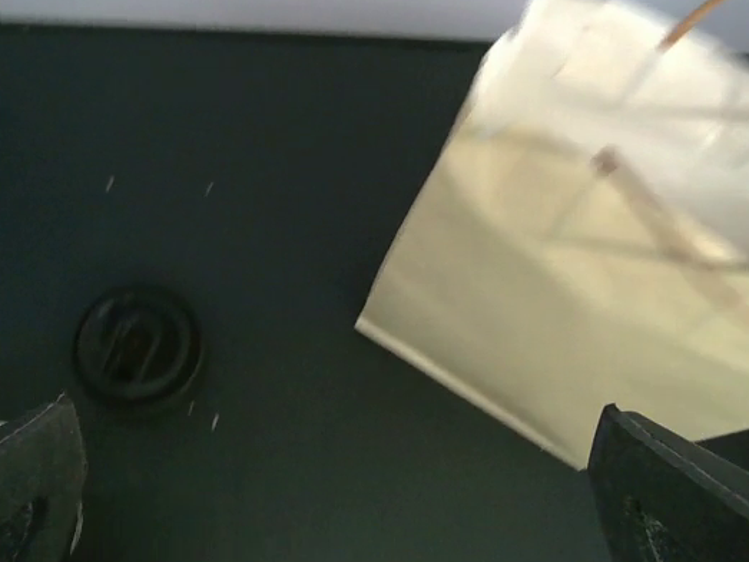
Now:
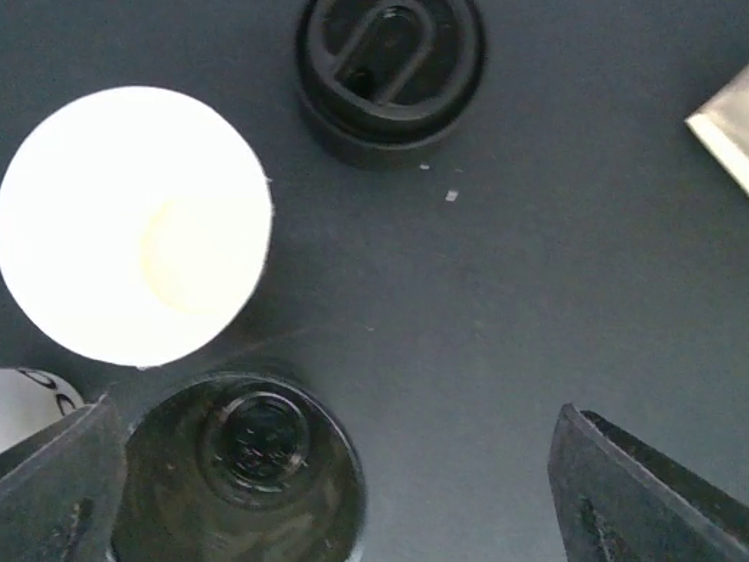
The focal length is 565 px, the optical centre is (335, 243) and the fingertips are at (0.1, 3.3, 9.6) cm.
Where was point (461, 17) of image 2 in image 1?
[172, 314]
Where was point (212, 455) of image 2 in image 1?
out of view
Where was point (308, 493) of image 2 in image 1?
out of view
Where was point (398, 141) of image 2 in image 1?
[155, 403]
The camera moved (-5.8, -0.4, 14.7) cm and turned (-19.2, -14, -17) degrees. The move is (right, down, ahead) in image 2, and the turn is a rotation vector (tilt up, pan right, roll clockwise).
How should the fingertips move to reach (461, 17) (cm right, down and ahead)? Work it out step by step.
Same point in image 1: (172, 314)
Lens distortion: small
With the camera's turn undone = (172, 314) rotated by (19.2, 14, 17) degrees = (326, 95)
Disparity in x = 326 − 461 = -135 px
Pixels from centre = 326 − 335 = -9 px
Depth = (focal length × move right − pixels from centre × move ahead) ÷ disparity = (565 × (-5.8) − (-9) × 14.7) ÷ (-135) = (-3277 − (-132.3)) ÷ (-135) = -3144.7 ÷ (-135) = 23.3 cm
Right of the camera = (x − centre x) × depth ÷ focal length = (461 − 335) × 23.3 ÷ 565 = 5.2 cm
Down from the camera = (y − centre y) × depth ÷ focal length = (17 − 243) × 23.3 ÷ 565 = -9.3 cm
From the fingertips = (right, down, depth) − fingertips = (5.2, -9.3, 23.3) − (0.1, 3.3, 9.6) = (5.1, -12.6, 13.7) cm
Would the fingertips close on that exact spot? no
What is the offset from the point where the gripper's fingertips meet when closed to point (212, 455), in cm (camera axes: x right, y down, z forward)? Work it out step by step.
Same point in image 1: out of view, so can't triangulate
Depth by eye ≈ 26.8 cm
Right of the camera = (x − centre x) × depth ÷ focal length = (212 − 335) × 26.8 ÷ 565 = -5.8 cm
Down from the camera = (y − centre y) × depth ÷ focal length = (455 − 243) × 26.8 ÷ 565 = 10.1 cm
From the fingertips = (right, down, depth) − fingertips = (-5.8, 10.1, 26.8) − (0.1, 3.3, 9.6) = (-5.9, 6.8, 17.2) cm
Would the fingertips close on that exact spot? no
